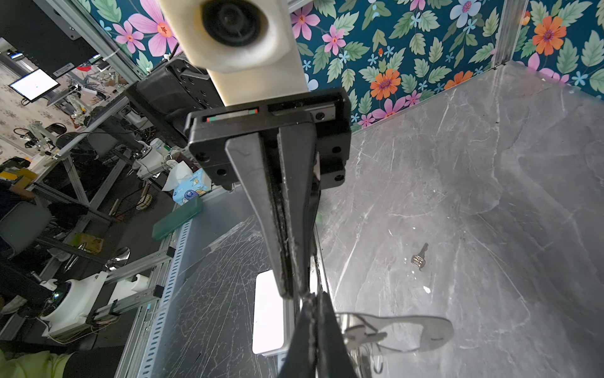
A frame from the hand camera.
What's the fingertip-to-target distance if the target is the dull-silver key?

16.2 in

